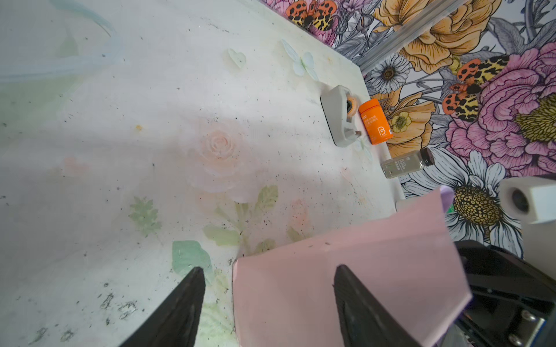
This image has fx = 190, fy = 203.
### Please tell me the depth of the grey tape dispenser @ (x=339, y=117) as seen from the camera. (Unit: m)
0.414

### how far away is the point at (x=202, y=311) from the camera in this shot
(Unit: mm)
185

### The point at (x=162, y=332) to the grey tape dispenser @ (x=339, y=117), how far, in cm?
42.2

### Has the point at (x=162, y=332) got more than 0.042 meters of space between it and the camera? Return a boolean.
True

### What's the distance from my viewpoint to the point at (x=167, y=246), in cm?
18.4

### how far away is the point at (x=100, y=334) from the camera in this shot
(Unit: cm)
14.3

